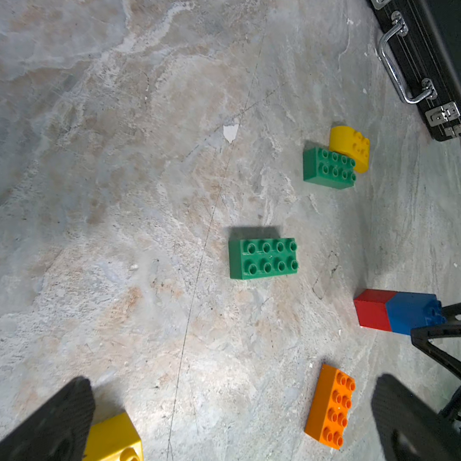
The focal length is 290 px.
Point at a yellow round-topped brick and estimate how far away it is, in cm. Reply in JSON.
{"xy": [349, 142], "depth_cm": 34.1}
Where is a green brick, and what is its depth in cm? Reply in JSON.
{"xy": [258, 257], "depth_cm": 25.0}
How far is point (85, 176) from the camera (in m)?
0.199
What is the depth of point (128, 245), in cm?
20.9
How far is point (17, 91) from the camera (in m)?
0.182
